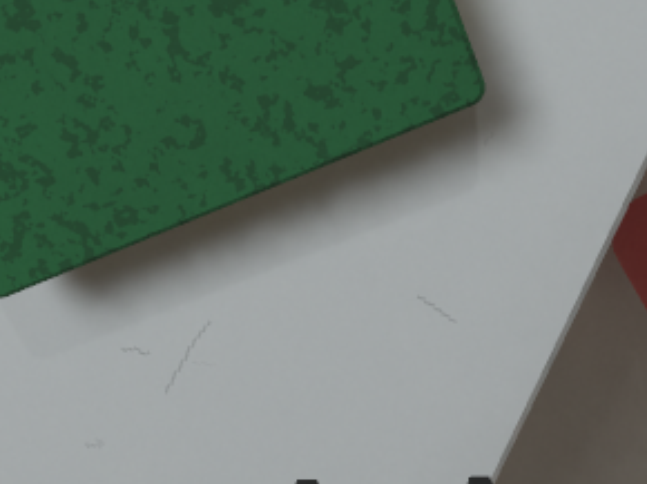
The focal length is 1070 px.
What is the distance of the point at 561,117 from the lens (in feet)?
0.741

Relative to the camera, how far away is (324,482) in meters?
0.258

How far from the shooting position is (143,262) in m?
0.241

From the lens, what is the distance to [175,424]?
25.5 cm

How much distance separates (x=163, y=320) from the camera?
9.68 inches

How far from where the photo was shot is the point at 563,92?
8.82 inches

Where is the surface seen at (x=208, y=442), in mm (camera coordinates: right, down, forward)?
(-28, 49, 256)

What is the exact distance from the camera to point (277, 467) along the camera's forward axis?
0.843 ft

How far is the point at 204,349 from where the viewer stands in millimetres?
248
